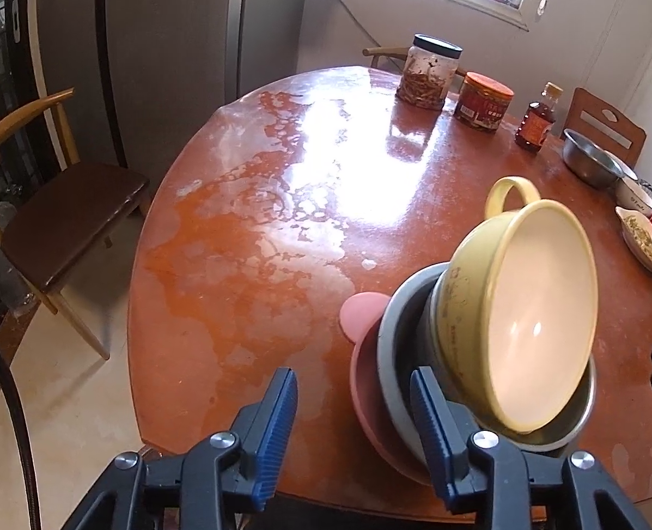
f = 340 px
Operator: Find a steel bowl. Give the pixel, then the depth in millimetres.
Robot: (589, 157), 486 mm
Operator: distance camera the sauce bottle
Robot: ~507 mm
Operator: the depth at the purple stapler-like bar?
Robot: not in this picture
Operator: Where in the image do you see a yellow handled bowl, and how far from the camera (in millimetres)?
Robot: (524, 312), 167 mm
Operator: Distance of the spot at pixel (264, 285) from camera < 370 mm? Return a boolean.
Robot: true
